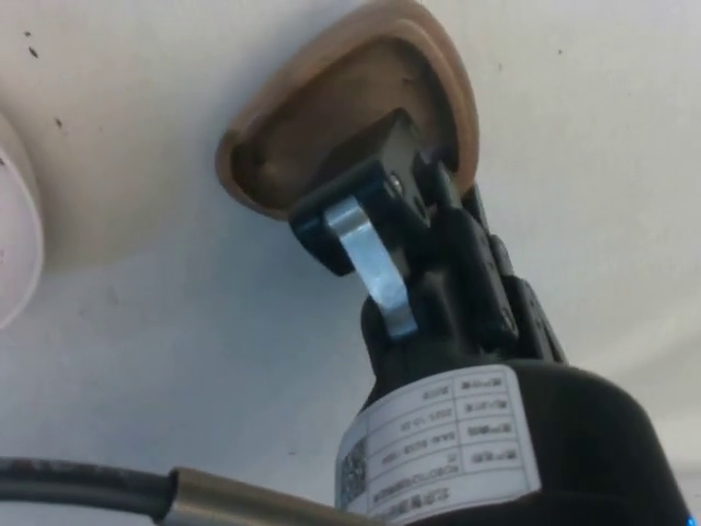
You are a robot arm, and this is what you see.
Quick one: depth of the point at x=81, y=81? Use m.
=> 0.256 m.
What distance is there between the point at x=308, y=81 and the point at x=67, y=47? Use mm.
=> ~89 mm
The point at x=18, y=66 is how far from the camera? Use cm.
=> The point at x=18, y=66 sits about 24.9 cm away.
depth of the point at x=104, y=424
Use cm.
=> The camera is 37.3 cm from the point at x=104, y=424.
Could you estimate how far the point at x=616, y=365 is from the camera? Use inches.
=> 16.0 in, roughly.
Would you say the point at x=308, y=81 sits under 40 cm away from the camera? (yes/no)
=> yes
